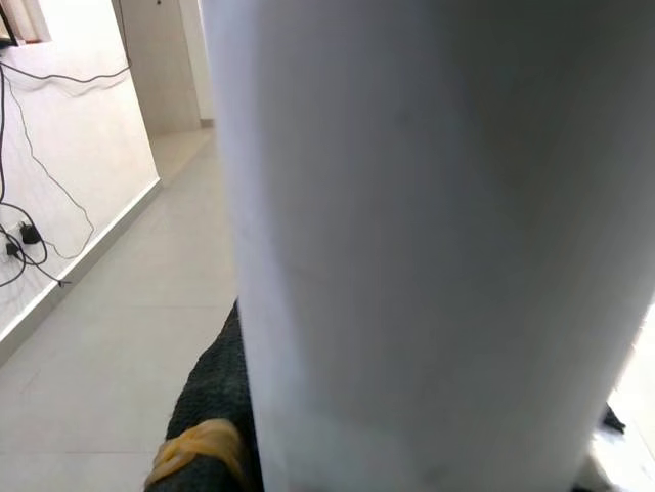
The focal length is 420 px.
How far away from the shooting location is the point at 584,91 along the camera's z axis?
0.039m

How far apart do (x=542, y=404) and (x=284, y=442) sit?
0.037 m

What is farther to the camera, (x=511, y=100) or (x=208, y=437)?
(x=208, y=437)

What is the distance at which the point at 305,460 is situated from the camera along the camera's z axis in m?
0.062

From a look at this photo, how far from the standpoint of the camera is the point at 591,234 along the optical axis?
0.045m

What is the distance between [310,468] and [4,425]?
1.341 m

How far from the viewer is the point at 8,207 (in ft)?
4.079

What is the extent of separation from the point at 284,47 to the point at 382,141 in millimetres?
14

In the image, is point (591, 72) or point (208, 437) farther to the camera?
point (208, 437)

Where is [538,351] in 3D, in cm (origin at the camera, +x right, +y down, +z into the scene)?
(2.5, 1.3, 5.0)

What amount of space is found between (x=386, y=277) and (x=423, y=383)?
15mm

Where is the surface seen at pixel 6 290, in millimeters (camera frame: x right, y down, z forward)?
(-979, 150, 1239)

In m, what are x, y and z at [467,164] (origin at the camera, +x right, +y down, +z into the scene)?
(0.014, -0.008, 0.042)

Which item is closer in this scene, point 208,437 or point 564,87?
point 564,87

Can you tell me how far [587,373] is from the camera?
0.175 ft

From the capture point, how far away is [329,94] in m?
0.042

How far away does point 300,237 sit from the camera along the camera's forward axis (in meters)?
0.049

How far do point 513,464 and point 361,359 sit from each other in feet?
0.090

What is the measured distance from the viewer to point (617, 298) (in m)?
0.049

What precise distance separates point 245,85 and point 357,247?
0.022 meters

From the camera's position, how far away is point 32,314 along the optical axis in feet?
4.350
